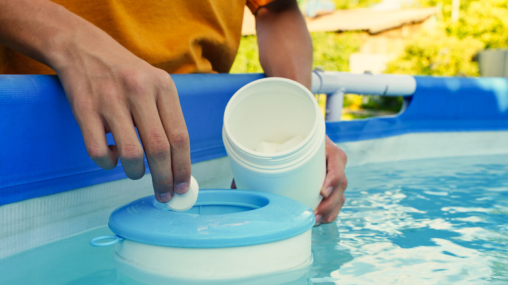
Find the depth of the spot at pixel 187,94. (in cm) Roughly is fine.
81 cm
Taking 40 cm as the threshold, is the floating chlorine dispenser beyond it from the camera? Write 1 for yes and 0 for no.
1
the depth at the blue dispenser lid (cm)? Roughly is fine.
59 cm
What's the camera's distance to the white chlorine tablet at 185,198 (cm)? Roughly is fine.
61 cm
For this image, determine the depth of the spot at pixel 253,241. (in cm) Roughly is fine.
58 cm
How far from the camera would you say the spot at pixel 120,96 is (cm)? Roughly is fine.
54 cm
